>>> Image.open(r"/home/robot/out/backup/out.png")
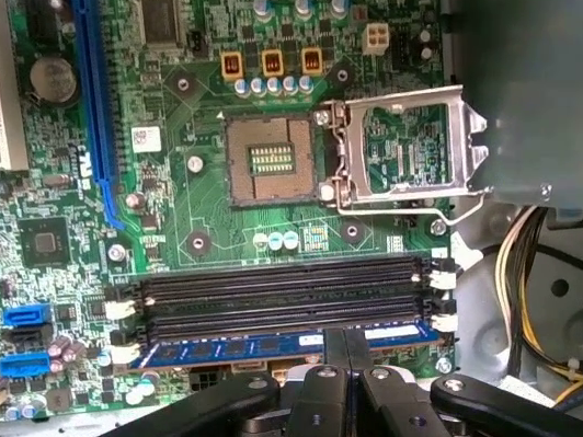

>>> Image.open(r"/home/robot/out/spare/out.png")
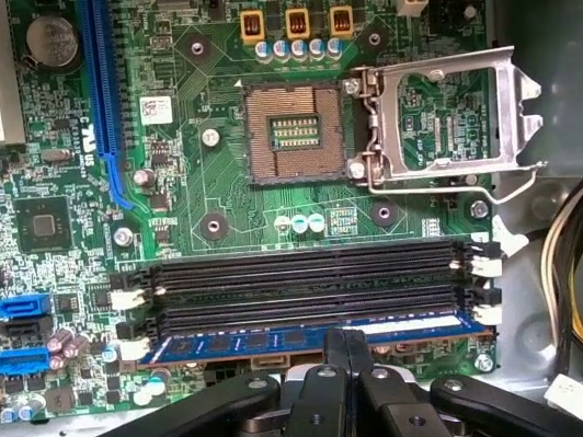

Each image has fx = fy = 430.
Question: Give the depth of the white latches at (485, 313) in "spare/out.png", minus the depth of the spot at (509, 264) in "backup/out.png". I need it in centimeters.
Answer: -3.8 cm

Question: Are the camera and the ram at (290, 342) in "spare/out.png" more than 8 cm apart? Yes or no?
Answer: Yes

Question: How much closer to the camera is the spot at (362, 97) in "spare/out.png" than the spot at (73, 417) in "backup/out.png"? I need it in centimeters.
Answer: 4.7 cm

